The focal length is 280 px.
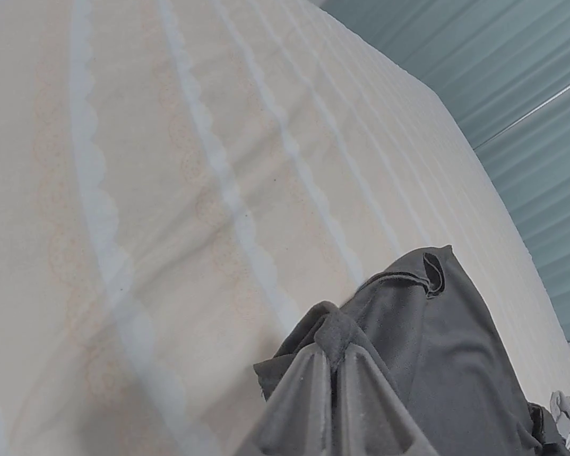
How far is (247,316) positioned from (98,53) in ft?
0.635

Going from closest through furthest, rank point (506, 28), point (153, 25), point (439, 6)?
point (153, 25)
point (506, 28)
point (439, 6)

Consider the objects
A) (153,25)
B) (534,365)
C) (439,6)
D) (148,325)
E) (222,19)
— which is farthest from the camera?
(439,6)

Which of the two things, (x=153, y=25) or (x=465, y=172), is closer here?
(x=153, y=25)

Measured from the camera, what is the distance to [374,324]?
0.173 metres

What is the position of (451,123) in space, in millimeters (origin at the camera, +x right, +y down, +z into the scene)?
(698, -445, 978)

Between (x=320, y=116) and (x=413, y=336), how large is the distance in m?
0.229

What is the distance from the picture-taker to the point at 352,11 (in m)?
1.612

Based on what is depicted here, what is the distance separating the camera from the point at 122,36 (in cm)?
16.7

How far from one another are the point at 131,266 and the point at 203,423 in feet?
0.250

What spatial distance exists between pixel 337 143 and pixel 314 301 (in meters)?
0.172

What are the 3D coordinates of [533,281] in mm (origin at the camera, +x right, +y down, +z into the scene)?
(828, 201, 694)

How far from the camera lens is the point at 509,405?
246mm

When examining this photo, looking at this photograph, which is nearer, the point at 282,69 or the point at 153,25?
the point at 153,25

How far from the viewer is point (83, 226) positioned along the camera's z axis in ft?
0.380

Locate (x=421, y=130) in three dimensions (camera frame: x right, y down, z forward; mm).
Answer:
(294, -214, 529)

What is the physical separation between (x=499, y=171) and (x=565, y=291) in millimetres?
794

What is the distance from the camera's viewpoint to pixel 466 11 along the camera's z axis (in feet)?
3.541

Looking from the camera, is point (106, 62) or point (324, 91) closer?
point (106, 62)

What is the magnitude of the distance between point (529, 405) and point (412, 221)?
0.365m

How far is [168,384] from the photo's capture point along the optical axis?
109 millimetres

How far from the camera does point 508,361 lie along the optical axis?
282 millimetres

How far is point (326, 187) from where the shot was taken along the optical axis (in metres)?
0.230
